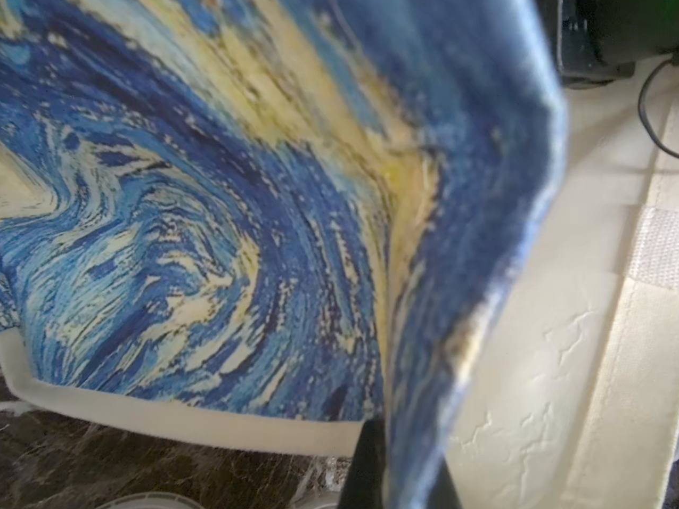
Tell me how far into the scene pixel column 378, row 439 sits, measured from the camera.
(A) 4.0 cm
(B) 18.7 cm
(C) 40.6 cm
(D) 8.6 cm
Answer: D
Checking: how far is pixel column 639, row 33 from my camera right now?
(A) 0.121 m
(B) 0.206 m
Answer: A
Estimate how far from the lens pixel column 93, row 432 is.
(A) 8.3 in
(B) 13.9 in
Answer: A
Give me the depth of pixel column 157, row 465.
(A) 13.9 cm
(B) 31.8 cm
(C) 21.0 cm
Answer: C
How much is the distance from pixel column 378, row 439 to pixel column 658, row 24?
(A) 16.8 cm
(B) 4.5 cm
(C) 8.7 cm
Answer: A
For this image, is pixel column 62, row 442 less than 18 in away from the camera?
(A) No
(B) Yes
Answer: B
